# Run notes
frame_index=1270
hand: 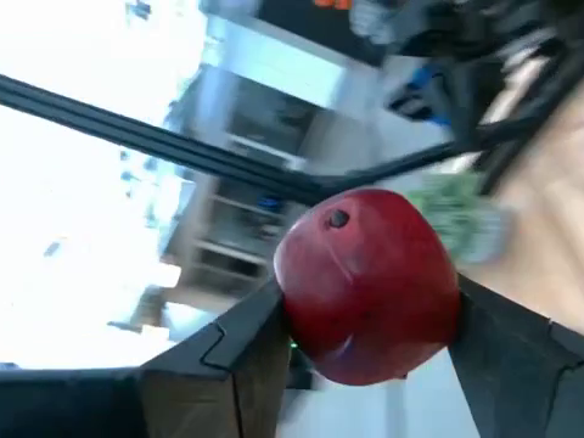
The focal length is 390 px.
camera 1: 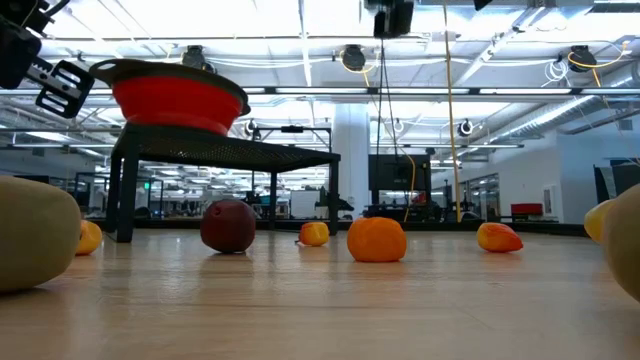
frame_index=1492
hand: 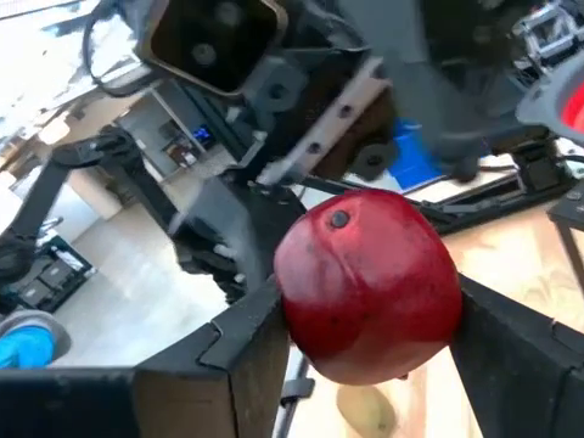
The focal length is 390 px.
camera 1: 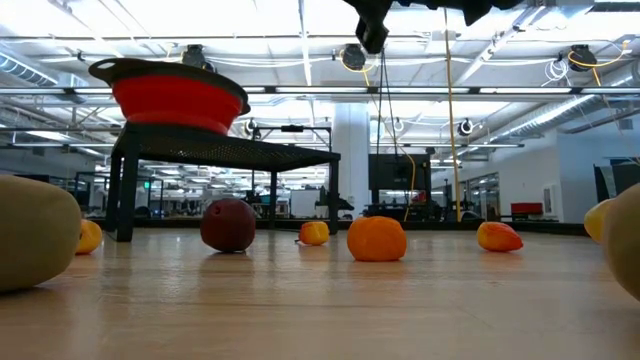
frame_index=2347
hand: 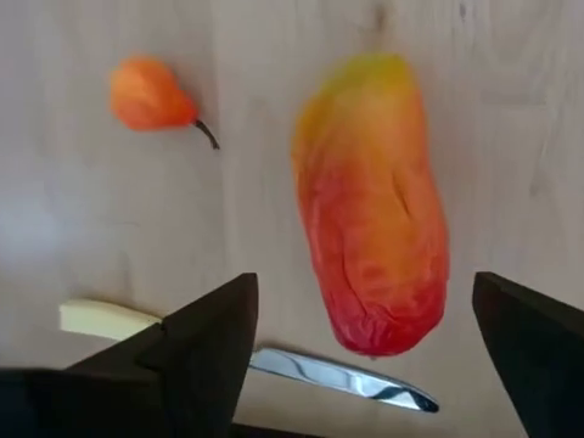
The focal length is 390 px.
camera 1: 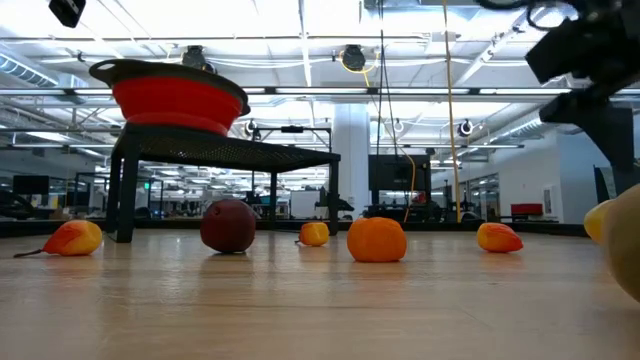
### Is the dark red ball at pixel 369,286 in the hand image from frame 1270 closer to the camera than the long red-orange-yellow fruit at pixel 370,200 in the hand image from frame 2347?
yes

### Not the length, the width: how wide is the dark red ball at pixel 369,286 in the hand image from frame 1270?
3.9 centimeters

